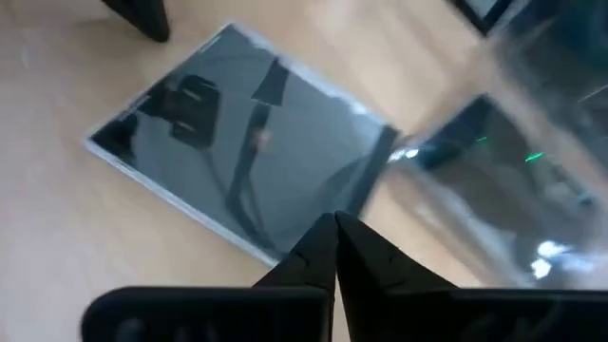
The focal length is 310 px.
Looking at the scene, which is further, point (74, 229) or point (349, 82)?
point (349, 82)

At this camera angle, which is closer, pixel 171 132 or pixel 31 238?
pixel 31 238

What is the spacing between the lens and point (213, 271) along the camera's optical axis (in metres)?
0.15

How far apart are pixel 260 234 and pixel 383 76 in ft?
0.56

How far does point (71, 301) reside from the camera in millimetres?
130

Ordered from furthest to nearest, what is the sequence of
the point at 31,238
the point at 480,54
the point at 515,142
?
the point at 480,54, the point at 515,142, the point at 31,238

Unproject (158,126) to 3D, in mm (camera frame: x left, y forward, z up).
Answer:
(86, 176, 27)

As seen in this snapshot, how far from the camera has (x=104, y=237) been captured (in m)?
0.14

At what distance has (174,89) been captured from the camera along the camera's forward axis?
19.0cm

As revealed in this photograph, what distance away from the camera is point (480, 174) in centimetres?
23.9

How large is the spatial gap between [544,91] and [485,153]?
0.14 m

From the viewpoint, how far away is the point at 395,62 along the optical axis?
0.27 m

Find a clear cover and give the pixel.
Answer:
(241, 156)

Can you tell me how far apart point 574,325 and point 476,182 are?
0.23 m

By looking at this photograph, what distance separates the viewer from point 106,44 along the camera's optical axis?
7.47 inches

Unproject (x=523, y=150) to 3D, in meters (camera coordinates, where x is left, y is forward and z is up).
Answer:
(-0.193, 0.271, 0.021)

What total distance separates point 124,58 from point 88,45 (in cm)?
2.2

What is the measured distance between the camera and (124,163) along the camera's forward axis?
0.16 metres
